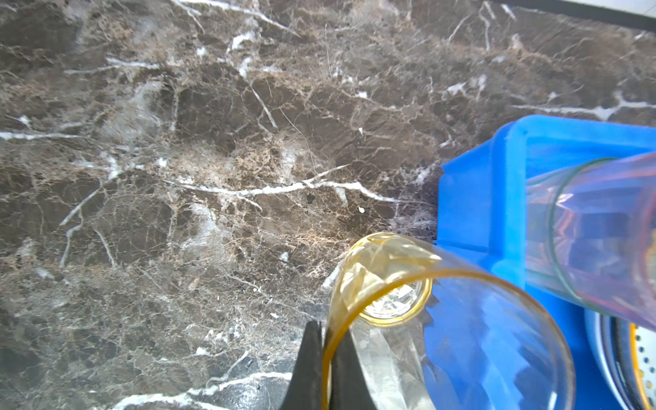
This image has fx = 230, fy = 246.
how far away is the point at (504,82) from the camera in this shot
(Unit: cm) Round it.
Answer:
24 cm
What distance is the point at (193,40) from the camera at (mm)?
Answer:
220 mm
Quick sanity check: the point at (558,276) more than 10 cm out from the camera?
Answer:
Yes
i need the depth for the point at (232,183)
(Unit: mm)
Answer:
214 mm
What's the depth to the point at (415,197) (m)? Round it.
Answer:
0.22 m
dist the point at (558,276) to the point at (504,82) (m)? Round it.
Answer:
0.20 m
